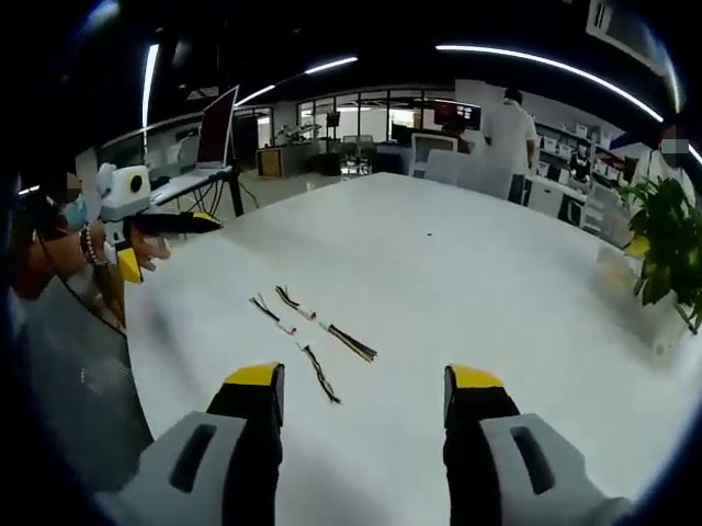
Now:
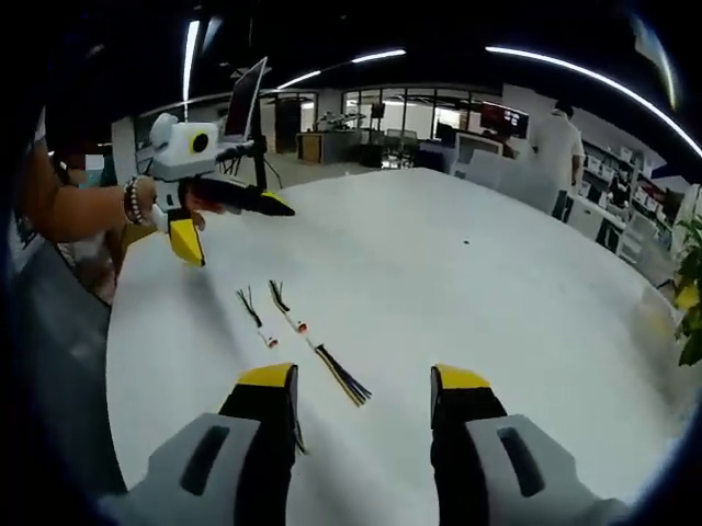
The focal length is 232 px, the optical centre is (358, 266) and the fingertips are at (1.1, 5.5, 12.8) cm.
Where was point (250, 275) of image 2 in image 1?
[255, 284]
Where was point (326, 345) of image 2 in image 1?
[334, 325]
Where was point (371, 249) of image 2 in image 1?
[350, 250]
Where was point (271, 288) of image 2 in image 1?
[279, 291]
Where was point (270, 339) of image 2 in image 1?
[290, 328]
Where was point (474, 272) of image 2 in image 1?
[442, 259]
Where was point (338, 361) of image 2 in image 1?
[346, 334]
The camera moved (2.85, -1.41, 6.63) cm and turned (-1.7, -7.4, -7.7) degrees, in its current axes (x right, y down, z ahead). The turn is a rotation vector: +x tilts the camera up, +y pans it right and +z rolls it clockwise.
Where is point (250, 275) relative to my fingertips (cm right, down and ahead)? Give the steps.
Match in image 1: (255, 284)
Lens distortion: small
With the camera's turn undone = (255, 284) rotated by (1.7, 7.4, 7.7) degrees = (288, 265)
Shift in x = 288 − 250 = 38 px
Pixels from centre = 288 − 358 = -70 px
Depth = (focal length × move right − pixels from centre × move ahead) / shift = (232 × 2.85 − (-70) × 6.63) / 38 = (661.2 − (-464.1)) / 38 = 1125.3 / 38 = 29.6 cm
Right of the camera ≈ -15.0 cm
Down from the camera ≈ 1.3 cm
From the fingertips = (right, down, depth) − fingertips = (-15.0, 1.3, 29.6) − (1.1, 5.5, 12.8) = (-16.1, -4.2, 16.8) cm
Would closing now pinch that exact spot? no
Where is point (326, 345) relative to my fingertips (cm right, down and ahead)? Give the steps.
Match in image 1: (334, 325)
Lens distortion: small
With the camera's turn undone = (334, 325) rotated by (1.7, 7.4, 7.7) degrees = (357, 316)
Shift in x = 357 − 326 = 31 px
Pixels from centre = 357 − 358 = -1 px
Depth = (focal length × move right − pixels from centre × move ahead) / shift = (232 × 2.85 − (-1) × 6.63) / 31 = (661.2 − (-6.63)) / 31 = 667.83 / 31 = 21.5 cm
Right of the camera ≈ -3.1 cm
Down from the camera ≈ 7.8 cm
From the fingertips = (right, down, depth) − fingertips = (-3.1, 7.8, 21.5) − (1.1, 5.5, 12.8) = (-4.2, 2.3, 8.7) cm
Would closing now pinch that exact spot? no
